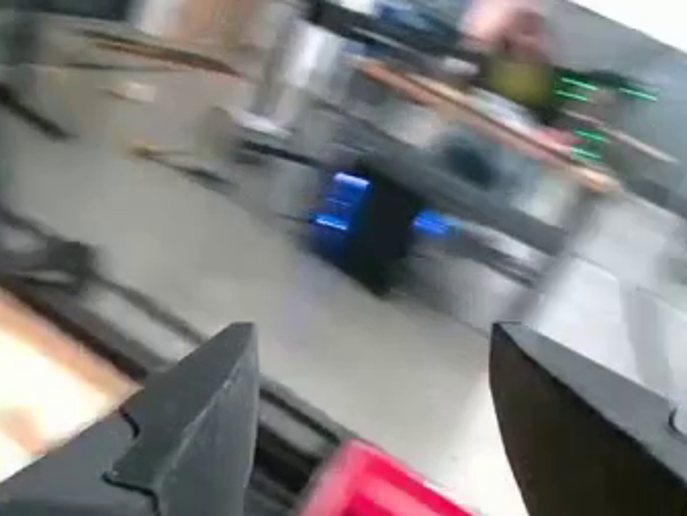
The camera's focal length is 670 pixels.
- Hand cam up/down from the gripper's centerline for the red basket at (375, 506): down
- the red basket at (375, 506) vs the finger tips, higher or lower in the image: lower
